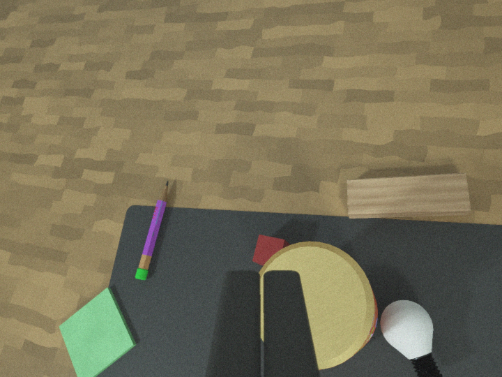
Input: Are my fingertips within 14cm of the bulb?
Output: No
Input: How far in front of the tool tip does the block at x=408, y=196 sit along the tool axis, ignoring sideways offset, in cm? Number only.
Output: 19.2
Input: Is the tile at x=97, y=335 still farther away than 30cm along the line the tool tip is pointing?
Output: No
